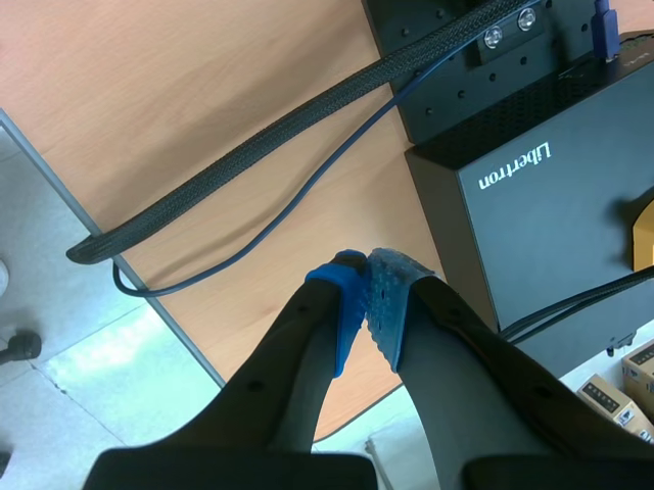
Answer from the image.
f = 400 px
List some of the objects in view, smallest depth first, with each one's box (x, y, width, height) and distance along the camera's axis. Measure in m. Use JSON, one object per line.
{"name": "blue USB connector", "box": [592, 0, 28, 60], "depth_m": 0.301}
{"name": "small cardboard box", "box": [577, 375, 77, 68], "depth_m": 1.867}

